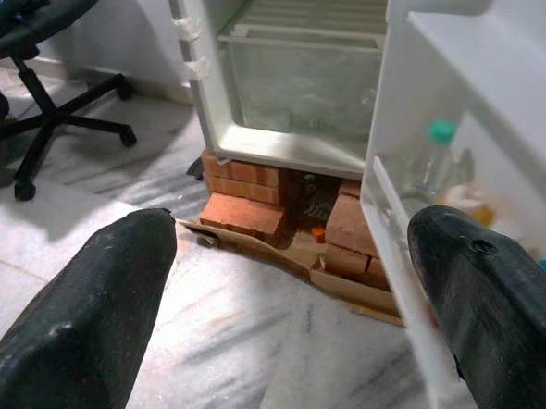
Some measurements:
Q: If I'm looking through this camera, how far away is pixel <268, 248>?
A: About 854 millimetres
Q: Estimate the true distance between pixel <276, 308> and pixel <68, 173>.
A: About 800 millimetres
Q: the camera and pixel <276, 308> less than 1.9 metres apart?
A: Yes
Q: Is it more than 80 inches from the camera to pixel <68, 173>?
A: No
